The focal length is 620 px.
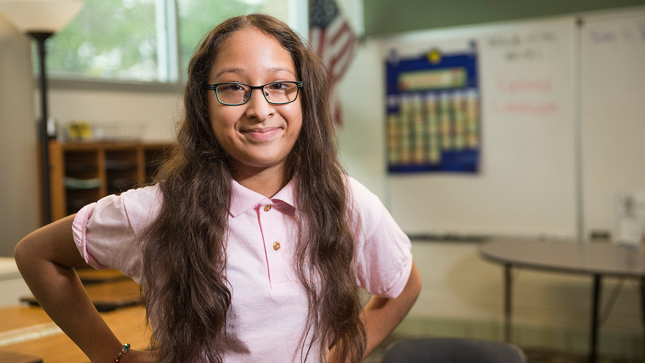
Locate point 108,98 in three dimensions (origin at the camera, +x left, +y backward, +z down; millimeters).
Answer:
(1404, -4056, -541)

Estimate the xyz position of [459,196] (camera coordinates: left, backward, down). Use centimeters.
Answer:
(-100, -454, 11)

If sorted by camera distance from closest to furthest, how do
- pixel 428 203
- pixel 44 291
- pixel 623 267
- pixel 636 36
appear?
pixel 44 291
pixel 623 267
pixel 636 36
pixel 428 203

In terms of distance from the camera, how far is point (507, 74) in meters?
4.31

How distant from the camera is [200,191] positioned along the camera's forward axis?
41.0 inches

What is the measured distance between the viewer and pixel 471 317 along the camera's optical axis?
14.8ft

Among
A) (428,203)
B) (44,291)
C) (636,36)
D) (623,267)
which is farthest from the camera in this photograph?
(428,203)

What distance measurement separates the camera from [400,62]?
4657mm

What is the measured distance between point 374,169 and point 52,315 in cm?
380

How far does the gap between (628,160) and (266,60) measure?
3.63 metres

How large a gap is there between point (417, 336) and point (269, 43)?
12.3 feet

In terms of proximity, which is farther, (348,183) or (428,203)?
(428,203)

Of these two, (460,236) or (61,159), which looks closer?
(61,159)

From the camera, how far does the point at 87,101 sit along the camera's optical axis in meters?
3.94

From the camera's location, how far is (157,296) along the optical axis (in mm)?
1020

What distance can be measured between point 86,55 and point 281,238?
3438 mm

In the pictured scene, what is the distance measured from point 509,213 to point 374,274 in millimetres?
3425

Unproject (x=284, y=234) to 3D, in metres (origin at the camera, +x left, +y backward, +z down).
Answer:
(0.07, -1.08, 0.09)

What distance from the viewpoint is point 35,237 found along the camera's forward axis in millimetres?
1110

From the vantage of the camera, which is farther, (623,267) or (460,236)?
(460,236)

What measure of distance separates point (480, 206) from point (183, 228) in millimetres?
3723

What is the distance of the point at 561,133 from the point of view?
4.18 metres

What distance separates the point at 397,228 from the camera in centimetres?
118
